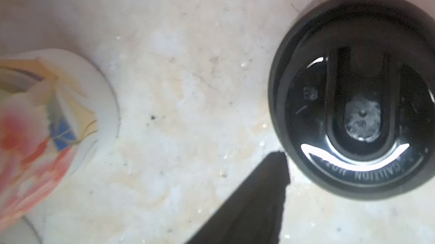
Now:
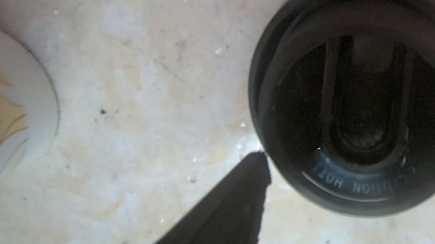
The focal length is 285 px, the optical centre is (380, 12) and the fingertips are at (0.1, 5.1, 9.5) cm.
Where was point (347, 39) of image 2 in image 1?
[346, 50]
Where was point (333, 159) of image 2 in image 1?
[338, 150]
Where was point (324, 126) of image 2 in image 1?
[328, 124]
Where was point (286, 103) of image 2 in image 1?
[297, 106]
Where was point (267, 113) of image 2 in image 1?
[283, 116]
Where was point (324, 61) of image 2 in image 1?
[326, 70]
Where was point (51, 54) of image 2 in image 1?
[114, 71]
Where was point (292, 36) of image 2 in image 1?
[301, 50]
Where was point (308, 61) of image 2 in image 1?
[313, 70]
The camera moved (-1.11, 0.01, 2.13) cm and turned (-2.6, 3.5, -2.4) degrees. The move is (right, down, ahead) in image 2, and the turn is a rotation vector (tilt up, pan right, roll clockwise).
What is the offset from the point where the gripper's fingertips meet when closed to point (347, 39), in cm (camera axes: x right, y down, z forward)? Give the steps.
Match in image 1: (346, 50)
Lens distortion: small
Without the rotation = (346, 50) rotated by (2.6, -3.5, 2.4) degrees = (327, 35)
Parallax in x = 327 - 347 = -20 px
Pixels from centre = 327 - 380 = -53 px
Depth = (focal length · move right - pixels from centre · move ahead) / parallax = (285 · (-1.11) - (-53) · 2.13) / (-20) = (-316.35 - (-112.89)) / (-20) = -203.46 / (-20) = 10.2 cm
Right of the camera = (x - centre x) · depth / focal length = (347 - 380) · 10.2 / 285 = -1.2 cm
Down from the camera = (y - centre y) · depth / focal length = (39 - 12) · 10.2 / 285 = 1.0 cm
From the fingertips = (right, down, depth) - fingertips = (-1.2, 1.0, 10.2) - (0.1, 5.1, 9.5) = (-1.3, -4.1, 0.7) cm
Between the fingers? no
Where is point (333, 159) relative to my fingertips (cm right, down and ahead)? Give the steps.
Match in image 1: (338, 150)
Lens distortion: small
Without the rotation = (338, 150) rotated by (2.6, -3.5, 2.4) degrees = (316, 134)
Parallax in y = 134 - 159 = -25 px
Pixels from centre = 134 - 12 = 122 px
Depth = (focal length · move down - pixels from centre · move ahead) / parallax = (285 · 0.01 - 122 · 2.13) / (-25) = (2.85 - 259.86) / (-25) = -257.01 / (-25) = 10.3 cm
Right of the camera ≈ -1.7 cm
Down from the camera ≈ 5.0 cm
From the fingertips = (right, down, depth) - fingertips = (-1.7, 5.0, 10.3) - (0.1, 5.1, 9.5) = (-1.8, -0.1, 0.8) cm
Between the fingers? maybe
